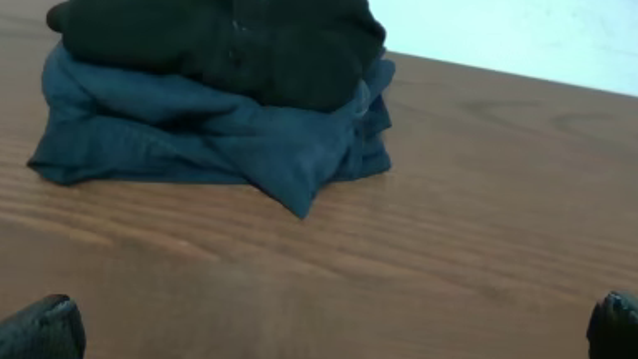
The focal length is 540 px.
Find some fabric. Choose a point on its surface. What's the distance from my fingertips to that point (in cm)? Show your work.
Where the fingertips would meet: at (335, 323), depth ~ 9.5 cm
Fabric: at (142, 125), depth ~ 34.8 cm
Ahead = object depth - fingertip depth = 34.8 - 9.5 = 25.3 cm
Right of the fingertips ~ -12.8 cm
Down from the fingertips ~ -3.8 cm
Distance = sqrt(ahead**2 + right**2 + down**2) = sqrt(25.3**2 + (-12.8)**2 + (-3.8)**2) = 28.6 cm
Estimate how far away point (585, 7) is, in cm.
58.1
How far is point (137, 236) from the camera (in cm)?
31.9
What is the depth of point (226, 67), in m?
0.34
